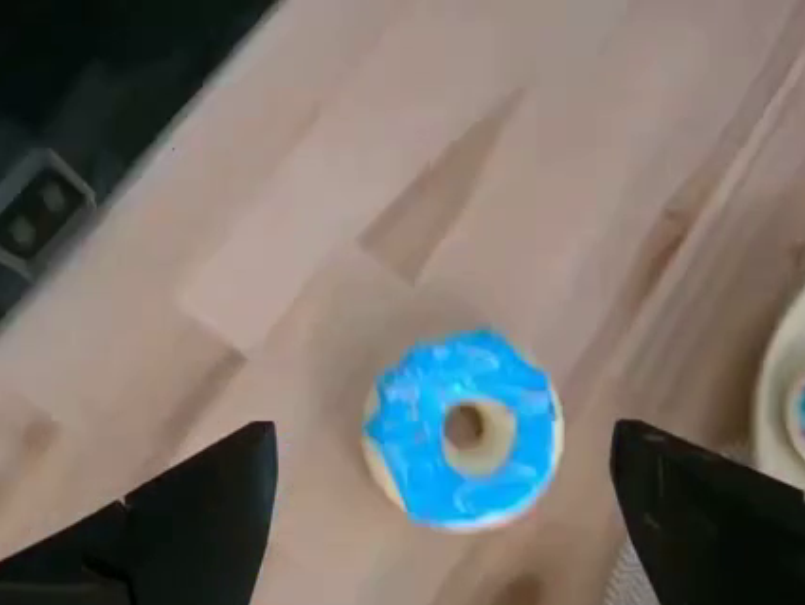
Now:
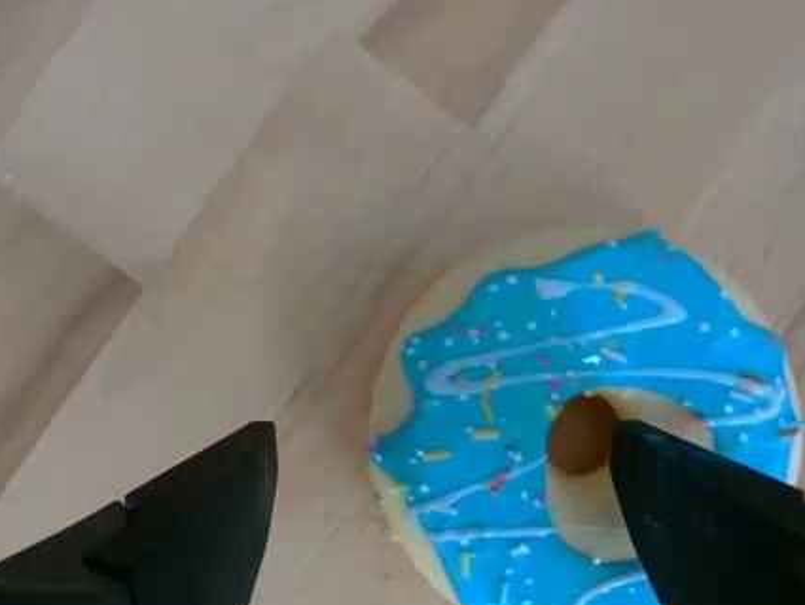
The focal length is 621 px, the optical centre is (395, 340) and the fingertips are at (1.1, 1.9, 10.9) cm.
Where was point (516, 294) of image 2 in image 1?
[425, 356]
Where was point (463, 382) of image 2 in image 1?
[403, 395]
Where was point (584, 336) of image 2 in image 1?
[456, 374]
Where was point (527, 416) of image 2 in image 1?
[433, 410]
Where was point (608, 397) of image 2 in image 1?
[469, 402]
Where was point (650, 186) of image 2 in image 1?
[495, 308]
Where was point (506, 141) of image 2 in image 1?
[427, 290]
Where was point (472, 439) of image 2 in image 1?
[407, 419]
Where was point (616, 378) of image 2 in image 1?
[471, 393]
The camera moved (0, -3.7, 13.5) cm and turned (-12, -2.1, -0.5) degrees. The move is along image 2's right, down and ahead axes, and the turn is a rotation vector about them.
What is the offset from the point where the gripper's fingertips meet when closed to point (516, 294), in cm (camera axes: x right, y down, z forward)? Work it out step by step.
Same point in image 1: (425, 356)
Lens distortion: small
With the camera's turn undone = (425, 356) rotated by (12, 2.1, 0.5) degrees = (449, 225)
Disparity in y = 225 − 294 = -69 px
Pixels from centre = 225 − 340 = -115 px
Depth = (focal length × move down − pixels from centre × move ahead) / disparity = (621 × (-3.7) − (-115) × 13.5) / (-69) = (-2297.7 − (-1552.5)) / (-69) = -745.2 / (-69) = 10.8 cm
Right of the camera = (x − centre x) × depth / focal length = (516 − 395) × 10.8 / 621 = 2.1 cm
Down from the camera = (y − centre y) × depth / focal length = (294 − 340) × 10.8 / 621 = -0.8 cm
From the fingertips = (right, down, depth) − fingertips = (2.1, -0.8, 10.8) − (1.1, 1.9, 10.9) = (1.0, -2.7, -0.1) cm
Between the fingers? no
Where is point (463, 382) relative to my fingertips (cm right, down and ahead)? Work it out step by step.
Same point in image 1: (403, 395)
Lens distortion: small
With the camera's turn undone = (403, 395) rotated by (12, 2.1, 0.5) degrees = (426, 265)
Disparity in y = 265 − 382 = -117 px
Pixels from centre = 265 − 340 = -75 px
Depth = (focal length × move down − pixels from centre × move ahead) / disparity = (621 × (-3.7) − (-75) × 13.5) / (-117) = (-2297.7 − (-1012.5)) / (-117) = -1285.2 / (-117) = 11.0 cm
Right of the camera = (x − centre x) × depth / focal length = (463 − 395) × 11.0 / 621 = 1.2 cm
Down from the camera = (y − centre y) × depth / focal length = (382 − 340) × 11.0 / 621 = 0.7 cm
From the fingertips = (right, down, depth) − fingertips = (1.2, 0.7, 11.0) − (1.1, 1.9, 10.9) = (0.1, -1.2, 0.1) cm
Between the fingers? maybe
